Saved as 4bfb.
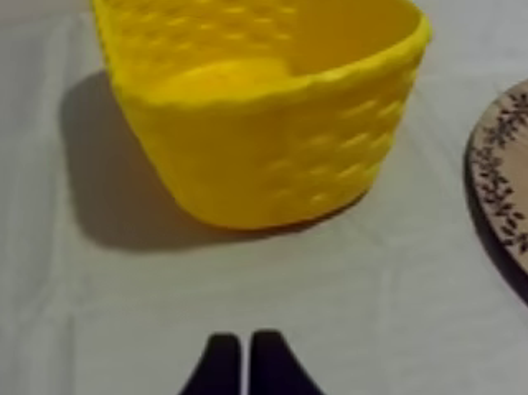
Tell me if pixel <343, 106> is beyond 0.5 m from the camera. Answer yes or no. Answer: no
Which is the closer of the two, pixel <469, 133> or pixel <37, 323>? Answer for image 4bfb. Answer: pixel <37, 323>
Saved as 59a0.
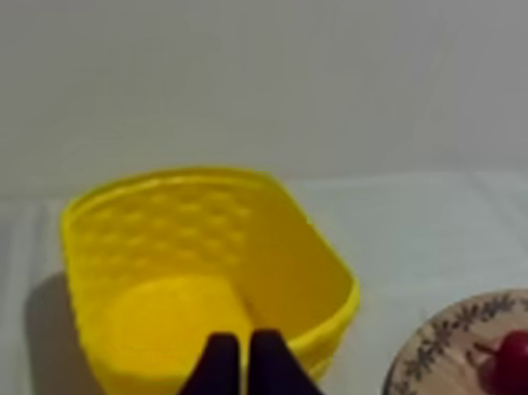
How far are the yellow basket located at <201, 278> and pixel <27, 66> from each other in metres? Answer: 0.296 m
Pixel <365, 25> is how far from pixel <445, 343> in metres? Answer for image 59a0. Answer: 0.366 m
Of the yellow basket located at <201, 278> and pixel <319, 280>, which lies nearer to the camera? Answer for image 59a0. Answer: pixel <319, 280>
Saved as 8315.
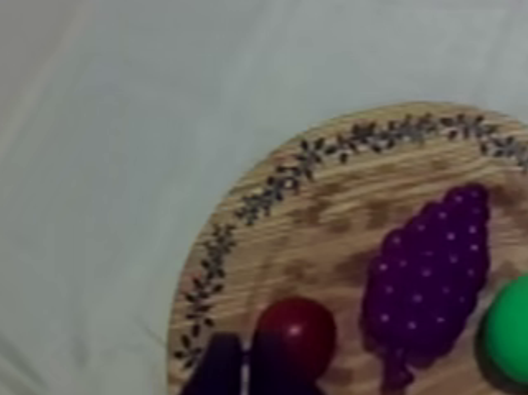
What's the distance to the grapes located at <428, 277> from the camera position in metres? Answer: 0.355 m
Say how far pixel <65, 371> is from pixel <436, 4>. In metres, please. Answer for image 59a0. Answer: 0.563 m
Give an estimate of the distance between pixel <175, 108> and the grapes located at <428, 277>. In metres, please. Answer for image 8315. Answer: 0.263 m
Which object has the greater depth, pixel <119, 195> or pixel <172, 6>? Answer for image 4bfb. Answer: pixel <172, 6>
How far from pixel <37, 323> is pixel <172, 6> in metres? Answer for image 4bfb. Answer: 0.283 m
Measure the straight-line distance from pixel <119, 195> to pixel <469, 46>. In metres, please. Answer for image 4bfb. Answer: 0.354 m
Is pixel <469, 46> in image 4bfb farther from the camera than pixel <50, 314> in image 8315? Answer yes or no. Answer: yes
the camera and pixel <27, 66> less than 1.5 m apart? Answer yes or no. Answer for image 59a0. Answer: yes
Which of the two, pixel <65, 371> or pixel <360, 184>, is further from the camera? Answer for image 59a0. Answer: pixel <360, 184>
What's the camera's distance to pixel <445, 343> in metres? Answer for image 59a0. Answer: 0.539 m
